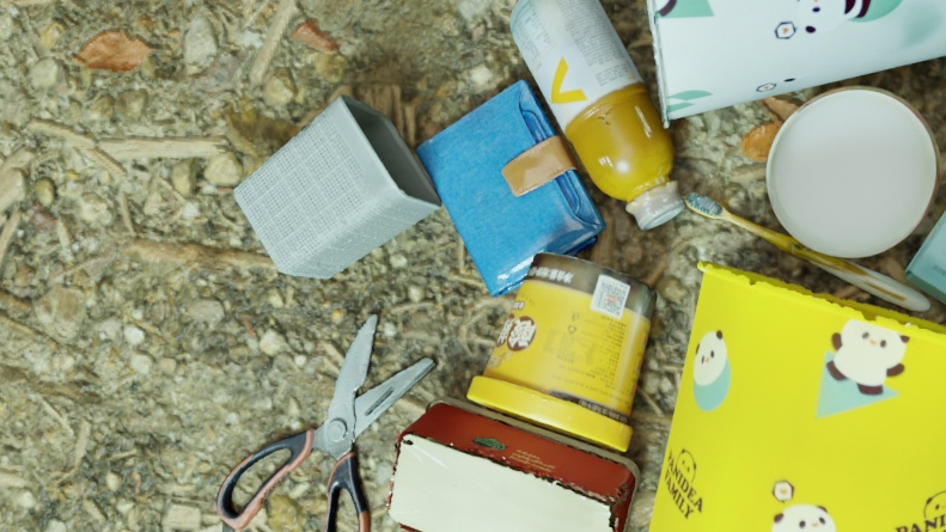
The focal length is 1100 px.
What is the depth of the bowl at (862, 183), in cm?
75.4
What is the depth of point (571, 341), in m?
0.716
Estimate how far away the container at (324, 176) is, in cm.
82.3
